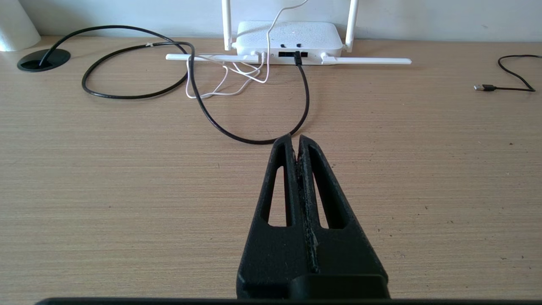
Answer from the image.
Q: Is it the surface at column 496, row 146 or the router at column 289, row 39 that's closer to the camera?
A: the surface at column 496, row 146
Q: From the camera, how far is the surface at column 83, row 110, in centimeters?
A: 43.4cm
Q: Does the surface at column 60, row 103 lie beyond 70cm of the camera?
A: no
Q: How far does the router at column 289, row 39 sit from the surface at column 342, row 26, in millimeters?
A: 148mm
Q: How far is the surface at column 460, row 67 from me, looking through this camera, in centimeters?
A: 52.8cm
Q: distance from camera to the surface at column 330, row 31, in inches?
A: 21.7in
